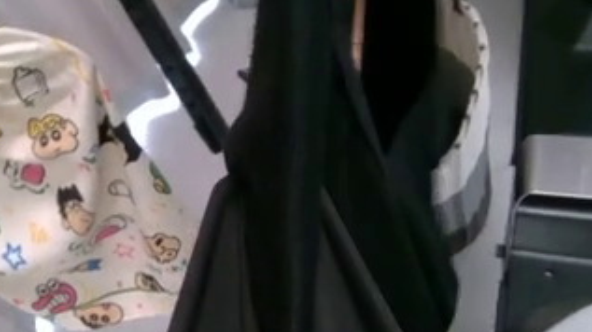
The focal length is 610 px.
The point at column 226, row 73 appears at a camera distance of 186.2 centimetres.
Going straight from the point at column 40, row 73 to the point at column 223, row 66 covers 145.5 centimetres.
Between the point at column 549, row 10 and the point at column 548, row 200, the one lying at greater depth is the point at column 549, row 10.
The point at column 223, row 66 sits 188.6 centimetres from the camera.
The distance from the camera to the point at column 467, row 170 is 96.2 centimetres.
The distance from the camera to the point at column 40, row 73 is 45.0 centimetres.
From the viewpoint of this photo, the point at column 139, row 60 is 193.6 centimetres away.
